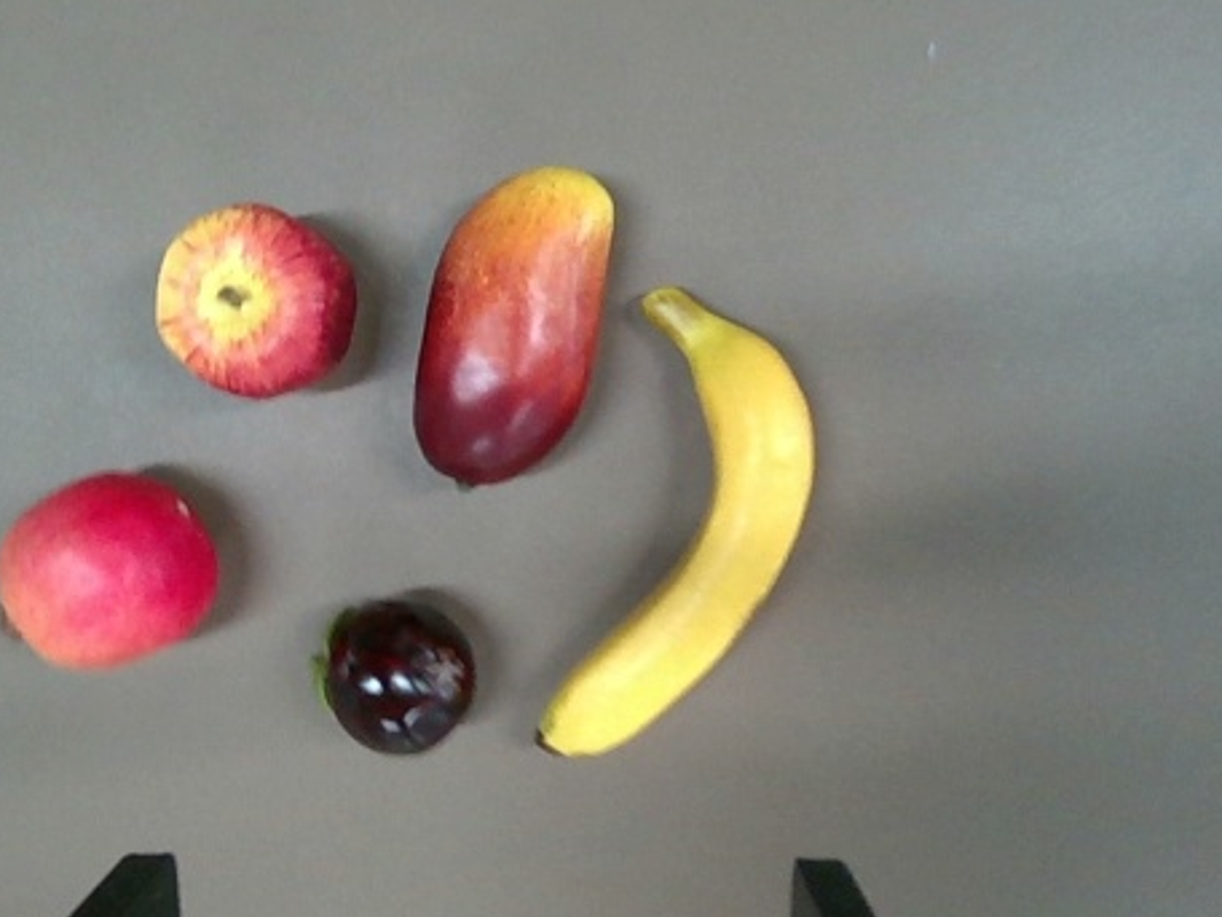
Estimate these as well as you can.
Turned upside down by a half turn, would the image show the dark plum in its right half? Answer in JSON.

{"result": "yes"}

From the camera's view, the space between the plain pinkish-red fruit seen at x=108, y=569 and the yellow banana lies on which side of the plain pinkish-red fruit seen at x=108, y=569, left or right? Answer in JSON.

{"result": "right"}

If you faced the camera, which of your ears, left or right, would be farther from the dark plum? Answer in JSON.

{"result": "left"}

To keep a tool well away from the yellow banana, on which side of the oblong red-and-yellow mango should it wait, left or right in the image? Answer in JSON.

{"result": "left"}

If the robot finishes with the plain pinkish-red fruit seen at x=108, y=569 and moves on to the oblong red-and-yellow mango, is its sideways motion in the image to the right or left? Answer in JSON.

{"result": "right"}

